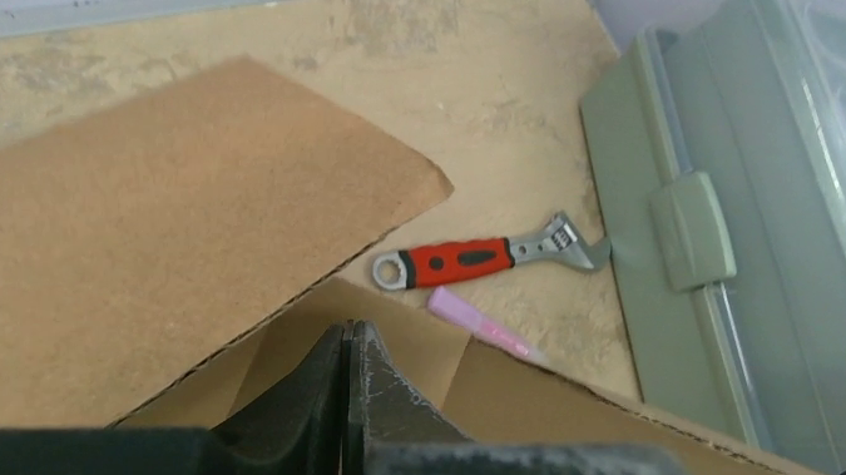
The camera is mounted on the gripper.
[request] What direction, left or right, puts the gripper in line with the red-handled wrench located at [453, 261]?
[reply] Right, no doubt.
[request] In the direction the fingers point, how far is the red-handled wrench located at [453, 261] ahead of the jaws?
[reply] Looks like 21.4 cm.
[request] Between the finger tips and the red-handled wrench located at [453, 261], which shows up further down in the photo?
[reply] In the photo, the finger tips appear further down.
